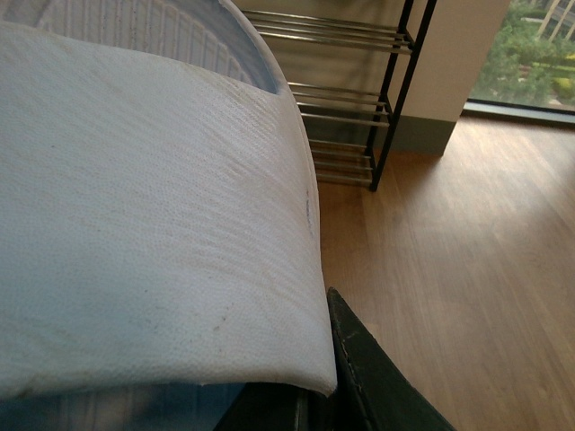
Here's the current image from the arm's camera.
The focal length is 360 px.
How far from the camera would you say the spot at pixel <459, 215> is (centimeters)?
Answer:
89.7 centimeters
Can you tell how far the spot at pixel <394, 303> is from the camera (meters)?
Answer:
0.682 meters
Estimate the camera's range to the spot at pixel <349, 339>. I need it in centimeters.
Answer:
7.2 centimeters
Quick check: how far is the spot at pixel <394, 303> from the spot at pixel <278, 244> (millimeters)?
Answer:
664 millimeters
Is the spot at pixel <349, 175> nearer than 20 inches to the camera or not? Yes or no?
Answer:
no
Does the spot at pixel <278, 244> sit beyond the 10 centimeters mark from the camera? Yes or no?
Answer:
no
